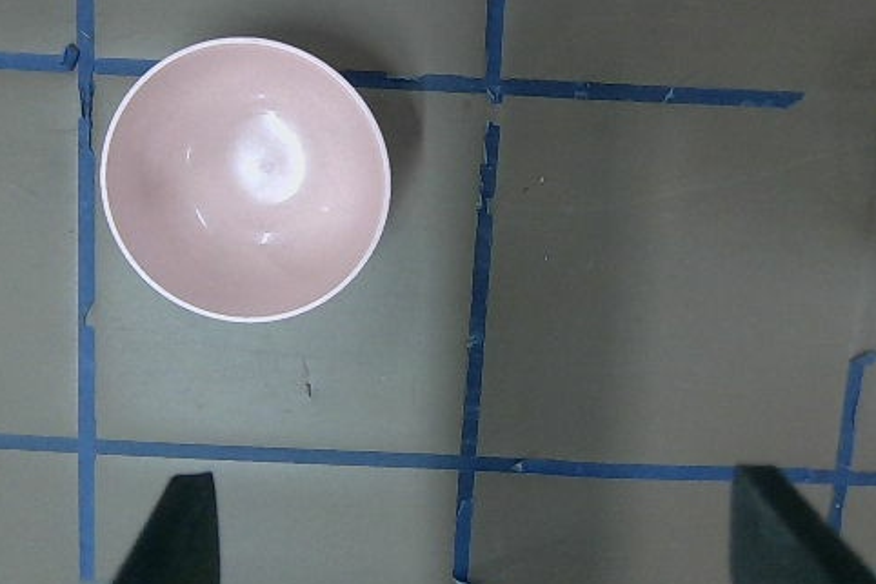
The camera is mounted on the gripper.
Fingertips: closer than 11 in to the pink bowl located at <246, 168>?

no

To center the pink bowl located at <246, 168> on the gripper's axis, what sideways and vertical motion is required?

left: 4.1 in, then up: 1.4 in

